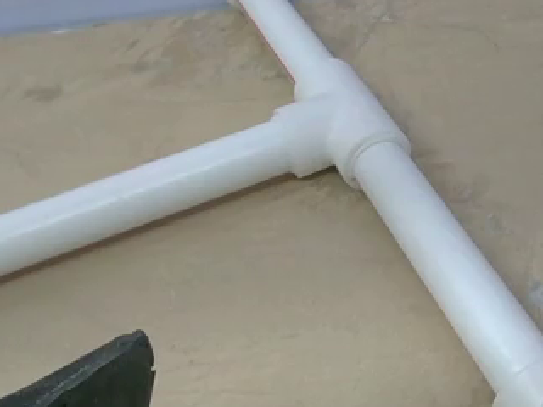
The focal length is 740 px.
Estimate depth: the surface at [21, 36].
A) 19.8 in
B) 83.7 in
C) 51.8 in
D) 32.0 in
A) 19.8 in
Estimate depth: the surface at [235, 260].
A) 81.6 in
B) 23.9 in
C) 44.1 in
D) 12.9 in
D) 12.9 in
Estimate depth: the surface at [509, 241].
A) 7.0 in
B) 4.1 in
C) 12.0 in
C) 12.0 in
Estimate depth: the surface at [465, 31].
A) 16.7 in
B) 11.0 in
A) 16.7 in
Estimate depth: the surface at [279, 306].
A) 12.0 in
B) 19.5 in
A) 12.0 in
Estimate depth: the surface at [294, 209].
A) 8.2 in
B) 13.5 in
B) 13.5 in
